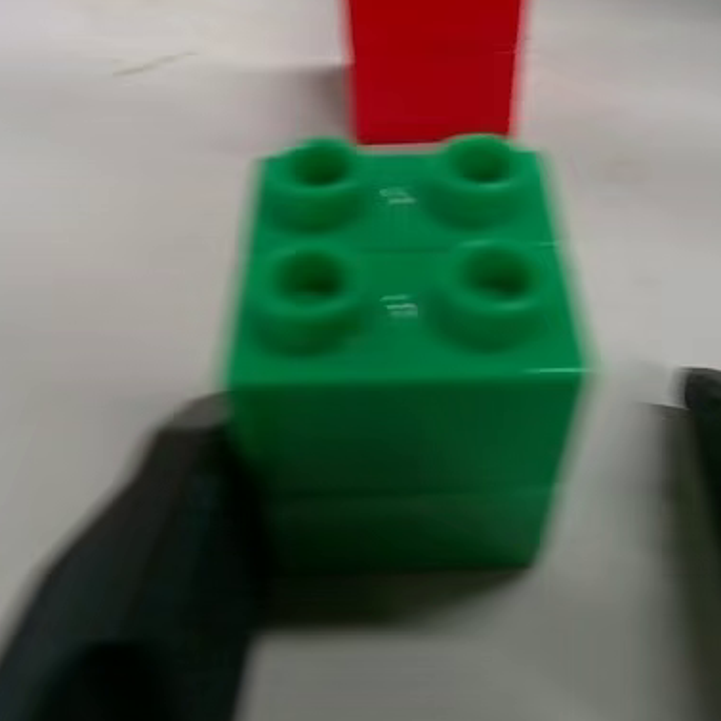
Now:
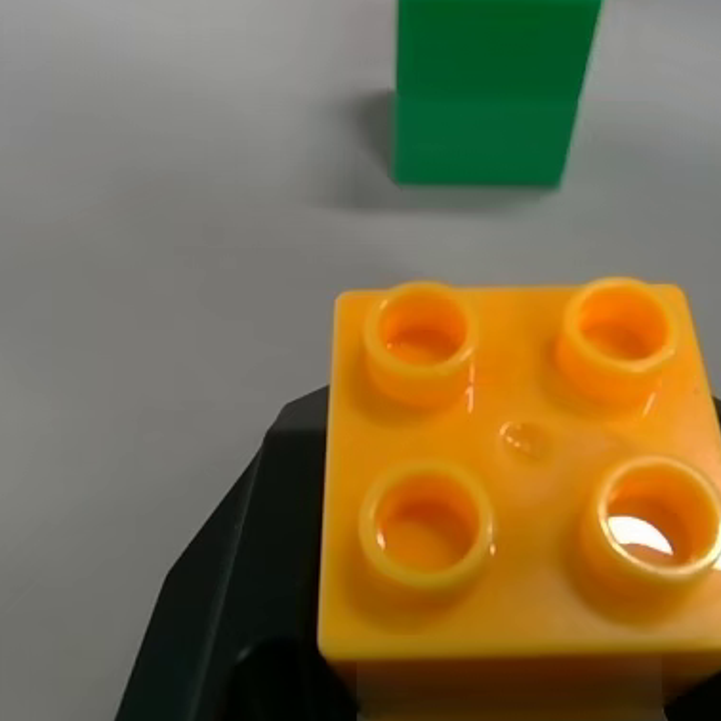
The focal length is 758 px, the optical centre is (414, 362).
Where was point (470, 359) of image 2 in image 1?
moved
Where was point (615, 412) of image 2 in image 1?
moved
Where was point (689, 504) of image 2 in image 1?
moved
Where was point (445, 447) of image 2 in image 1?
moved
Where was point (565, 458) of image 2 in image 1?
moved
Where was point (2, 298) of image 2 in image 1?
out of view
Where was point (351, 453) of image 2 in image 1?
moved
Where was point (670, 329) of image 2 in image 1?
moved
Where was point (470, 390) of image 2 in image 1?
moved
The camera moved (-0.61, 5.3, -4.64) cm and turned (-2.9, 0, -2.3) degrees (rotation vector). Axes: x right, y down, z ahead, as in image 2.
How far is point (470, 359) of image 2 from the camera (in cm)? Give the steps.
Same point in image 1: it moved, so can't triangulate
Depth ≈ 6.5 cm
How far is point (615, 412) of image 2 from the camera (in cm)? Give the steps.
Same point in image 1: it moved, so can't triangulate
Depth ≈ 6.8 cm
